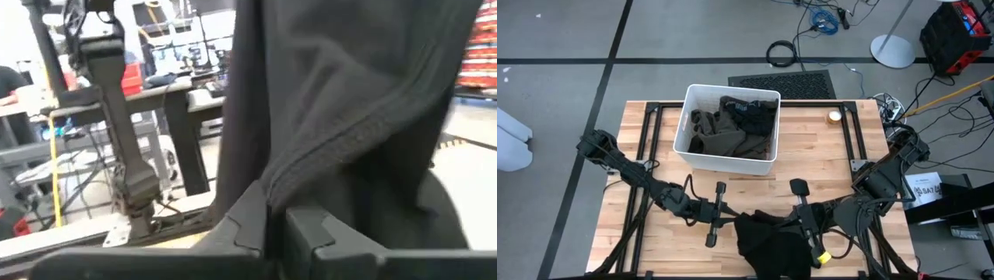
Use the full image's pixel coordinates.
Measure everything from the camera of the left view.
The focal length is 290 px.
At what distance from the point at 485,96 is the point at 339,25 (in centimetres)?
399.3

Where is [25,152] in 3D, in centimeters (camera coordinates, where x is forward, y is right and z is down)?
(199.7, -159.6, 9.1)

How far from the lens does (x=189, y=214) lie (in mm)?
636

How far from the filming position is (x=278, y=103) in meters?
0.139

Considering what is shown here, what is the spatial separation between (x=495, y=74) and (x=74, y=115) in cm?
393.8

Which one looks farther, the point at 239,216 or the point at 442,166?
the point at 442,166

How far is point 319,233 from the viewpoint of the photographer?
0.208 feet

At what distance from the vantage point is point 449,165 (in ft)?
6.959

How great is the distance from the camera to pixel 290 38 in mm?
133

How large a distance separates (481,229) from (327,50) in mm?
1816

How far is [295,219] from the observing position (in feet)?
0.234

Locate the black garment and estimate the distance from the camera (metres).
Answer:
[270,187], 0.091 metres

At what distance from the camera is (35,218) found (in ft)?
7.640

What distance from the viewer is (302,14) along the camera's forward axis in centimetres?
13.0

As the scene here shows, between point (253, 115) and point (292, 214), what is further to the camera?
point (253, 115)

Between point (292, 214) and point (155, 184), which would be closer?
point (292, 214)

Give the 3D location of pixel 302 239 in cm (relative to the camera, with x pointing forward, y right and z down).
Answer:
(6.5, 1.2, 2.3)

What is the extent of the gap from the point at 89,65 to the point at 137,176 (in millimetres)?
218
